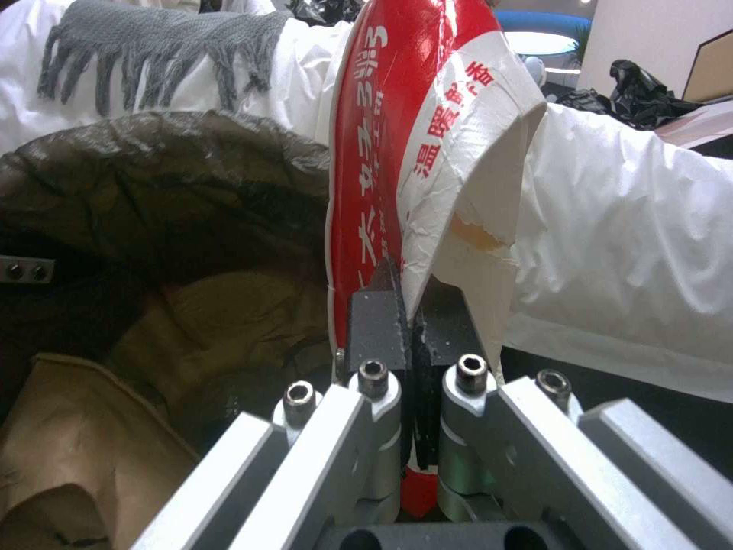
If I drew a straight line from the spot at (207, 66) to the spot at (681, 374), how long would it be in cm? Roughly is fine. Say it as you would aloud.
seventy-five centimetres

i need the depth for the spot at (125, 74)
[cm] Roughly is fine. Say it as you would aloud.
sixty-one centimetres

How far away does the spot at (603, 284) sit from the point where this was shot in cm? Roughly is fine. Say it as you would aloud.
forty-six centimetres

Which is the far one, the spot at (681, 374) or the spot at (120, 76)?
the spot at (120, 76)

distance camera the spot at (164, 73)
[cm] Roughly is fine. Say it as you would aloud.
fifty-nine centimetres

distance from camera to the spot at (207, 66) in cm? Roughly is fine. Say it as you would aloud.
fifty-nine centimetres

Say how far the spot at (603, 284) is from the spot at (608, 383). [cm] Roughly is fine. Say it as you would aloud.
fourteen centimetres

